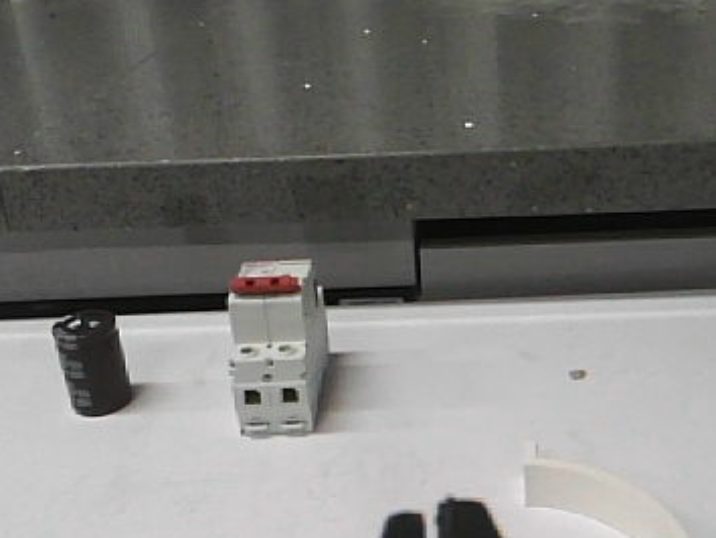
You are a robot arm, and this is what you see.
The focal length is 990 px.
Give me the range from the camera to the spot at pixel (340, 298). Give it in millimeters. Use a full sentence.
From the lens, the spot at pixel (340, 298) is about 610mm away.
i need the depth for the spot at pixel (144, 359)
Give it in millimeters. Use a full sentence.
Looking through the camera, the spot at pixel (144, 359) is about 565mm away.
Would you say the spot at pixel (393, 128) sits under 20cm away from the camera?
nope
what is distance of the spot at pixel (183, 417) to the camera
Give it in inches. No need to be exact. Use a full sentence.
From the lens, the spot at pixel (183, 417) is about 20in away.
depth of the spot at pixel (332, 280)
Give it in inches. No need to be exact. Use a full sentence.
The spot at pixel (332, 280) lies at roughly 24in from the camera.
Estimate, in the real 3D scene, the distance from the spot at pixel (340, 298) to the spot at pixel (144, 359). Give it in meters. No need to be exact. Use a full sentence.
The real-world distance between the spot at pixel (340, 298) and the spot at pixel (144, 359) is approximately 0.12m.
